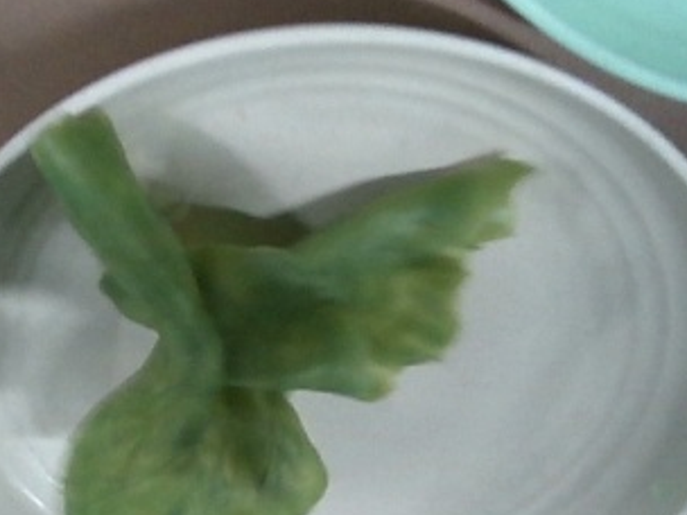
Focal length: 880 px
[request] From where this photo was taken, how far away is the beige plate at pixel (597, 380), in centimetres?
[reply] 21.2 cm
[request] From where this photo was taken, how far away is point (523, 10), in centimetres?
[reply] 14.7 cm
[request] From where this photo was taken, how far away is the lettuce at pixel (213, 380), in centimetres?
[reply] 17.4 cm
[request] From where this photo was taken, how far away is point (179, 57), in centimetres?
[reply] 15.0 cm
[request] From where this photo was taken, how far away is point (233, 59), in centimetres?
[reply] 16.1 cm
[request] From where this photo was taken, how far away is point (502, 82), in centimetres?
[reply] 16.3 cm
